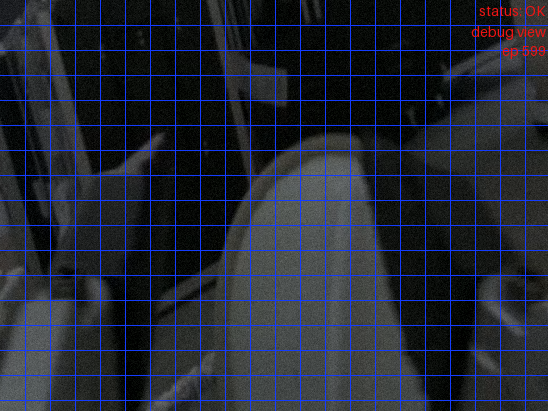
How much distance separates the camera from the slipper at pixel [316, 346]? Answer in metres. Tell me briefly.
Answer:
0.19 m, roughly.
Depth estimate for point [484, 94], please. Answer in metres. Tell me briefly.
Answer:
Point [484, 94] sits about 2.42 m away.
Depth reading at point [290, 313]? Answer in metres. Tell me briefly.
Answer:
0.20 m from the camera.
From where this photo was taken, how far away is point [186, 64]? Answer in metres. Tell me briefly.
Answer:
1.46 m.
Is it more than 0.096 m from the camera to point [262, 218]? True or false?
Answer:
true
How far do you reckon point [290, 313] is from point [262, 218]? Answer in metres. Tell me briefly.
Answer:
Roughly 0.04 m in a straight line.
